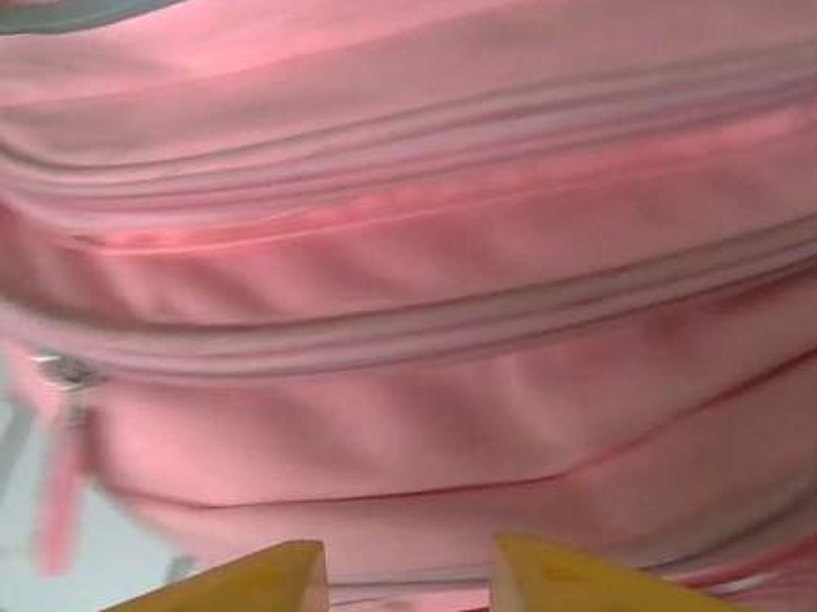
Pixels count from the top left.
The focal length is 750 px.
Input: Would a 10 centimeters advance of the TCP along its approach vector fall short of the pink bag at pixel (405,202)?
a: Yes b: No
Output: b
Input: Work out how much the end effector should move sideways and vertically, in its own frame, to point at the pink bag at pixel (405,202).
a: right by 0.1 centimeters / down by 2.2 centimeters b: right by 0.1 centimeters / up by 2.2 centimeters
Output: b
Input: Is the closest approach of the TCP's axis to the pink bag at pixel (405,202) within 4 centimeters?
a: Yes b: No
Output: a
